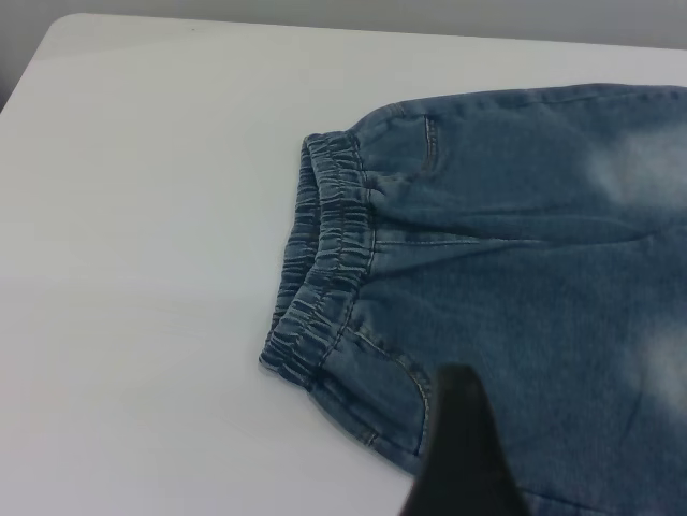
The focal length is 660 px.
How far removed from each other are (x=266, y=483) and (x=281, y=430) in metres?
0.036

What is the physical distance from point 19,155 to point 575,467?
521 mm

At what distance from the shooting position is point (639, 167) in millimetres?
595

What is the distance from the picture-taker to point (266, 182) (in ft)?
1.897

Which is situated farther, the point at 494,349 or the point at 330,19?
the point at 330,19

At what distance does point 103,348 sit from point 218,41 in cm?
36.6

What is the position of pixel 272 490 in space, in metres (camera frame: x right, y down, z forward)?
(-0.051, 0.145, 0.425)

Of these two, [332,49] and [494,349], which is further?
[332,49]

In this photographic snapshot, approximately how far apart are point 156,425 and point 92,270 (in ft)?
0.474

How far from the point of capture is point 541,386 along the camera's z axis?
46.8 centimetres

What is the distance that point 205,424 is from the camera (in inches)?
17.70

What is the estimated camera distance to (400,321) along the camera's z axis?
0.491 metres

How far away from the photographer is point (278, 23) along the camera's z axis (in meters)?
0.745

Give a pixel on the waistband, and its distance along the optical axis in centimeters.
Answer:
(322,268), 51.1 centimeters

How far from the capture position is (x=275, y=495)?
42.4cm

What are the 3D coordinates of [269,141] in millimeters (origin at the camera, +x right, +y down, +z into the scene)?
(-75, -115, 609)

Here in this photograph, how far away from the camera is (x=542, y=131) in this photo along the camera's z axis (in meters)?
0.617
